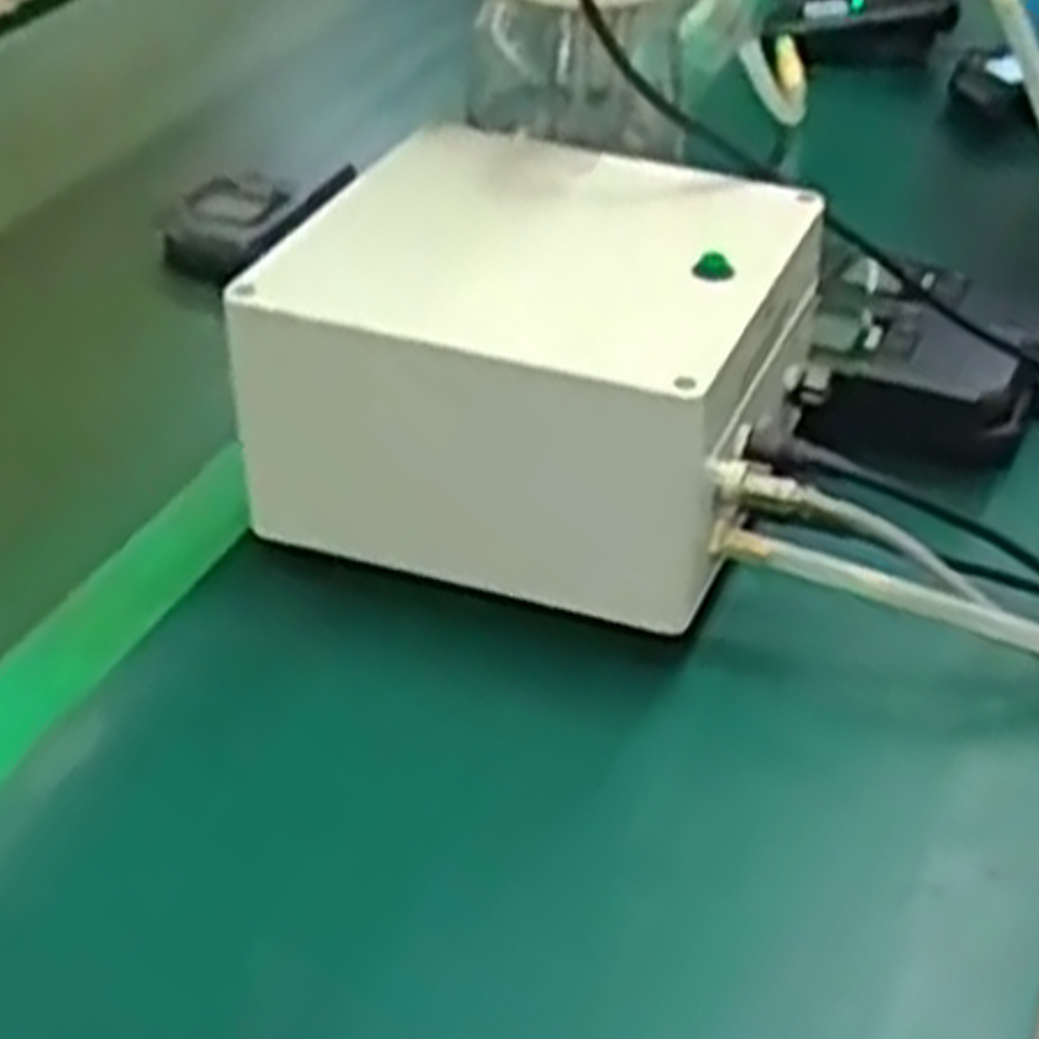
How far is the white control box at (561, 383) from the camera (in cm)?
60.9
